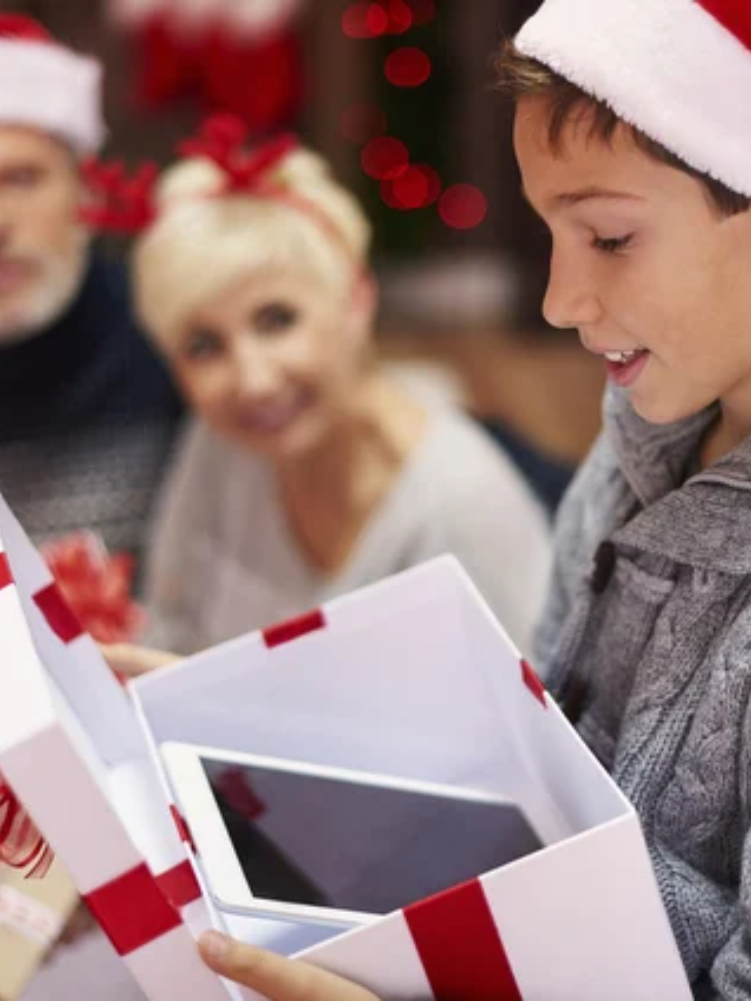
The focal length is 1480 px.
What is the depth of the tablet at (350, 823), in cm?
93.8
